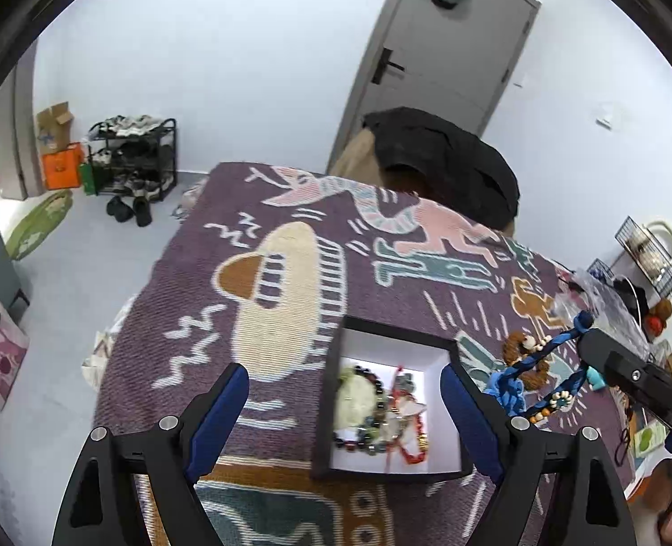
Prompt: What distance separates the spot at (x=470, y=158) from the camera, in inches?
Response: Close to 25 in.

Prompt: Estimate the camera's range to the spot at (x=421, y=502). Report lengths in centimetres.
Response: The spot at (x=421, y=502) sits about 16 cm away.

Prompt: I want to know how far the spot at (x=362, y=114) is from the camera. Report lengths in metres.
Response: Around 1.44 m.

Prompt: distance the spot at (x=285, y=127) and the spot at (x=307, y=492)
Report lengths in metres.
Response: Around 1.70 m.

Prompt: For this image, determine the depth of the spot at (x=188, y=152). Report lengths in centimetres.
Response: Estimated at 150 cm.

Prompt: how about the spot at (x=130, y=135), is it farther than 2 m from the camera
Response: no

